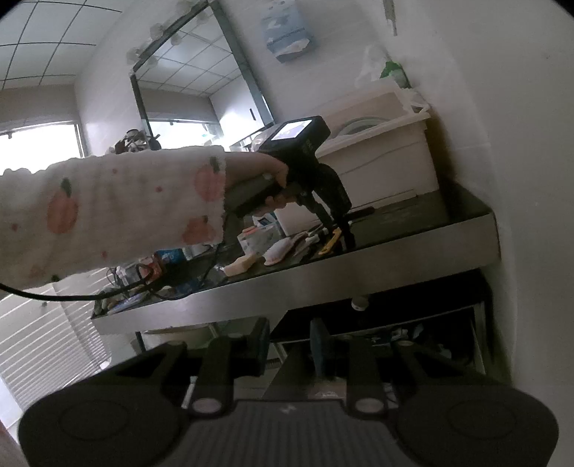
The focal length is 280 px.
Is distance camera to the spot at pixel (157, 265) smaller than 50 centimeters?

No

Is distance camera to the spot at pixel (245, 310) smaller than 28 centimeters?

No

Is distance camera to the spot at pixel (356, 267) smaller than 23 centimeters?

No

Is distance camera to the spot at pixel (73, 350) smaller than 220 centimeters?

Yes

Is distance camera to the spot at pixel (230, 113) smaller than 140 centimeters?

No

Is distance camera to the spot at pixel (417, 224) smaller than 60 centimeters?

Yes

